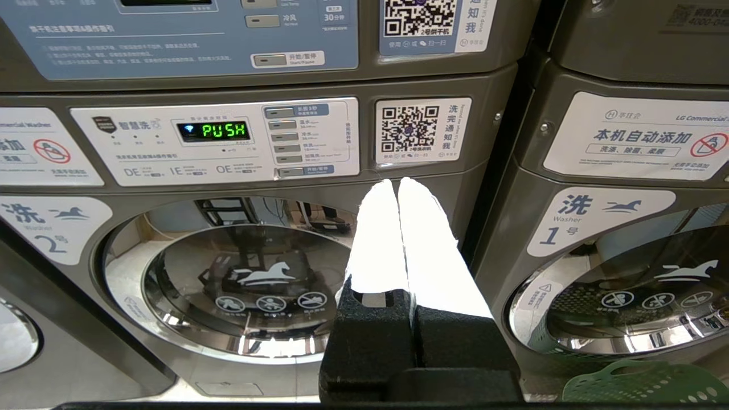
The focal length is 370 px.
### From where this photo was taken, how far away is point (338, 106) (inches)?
14.3 inches

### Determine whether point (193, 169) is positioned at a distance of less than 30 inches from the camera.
yes

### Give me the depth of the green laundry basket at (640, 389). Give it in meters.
0.790 meters

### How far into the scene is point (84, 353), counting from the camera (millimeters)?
797 millimeters

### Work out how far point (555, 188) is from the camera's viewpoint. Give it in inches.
17.9 inches

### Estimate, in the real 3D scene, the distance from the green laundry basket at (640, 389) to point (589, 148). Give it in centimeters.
69.0 centimeters

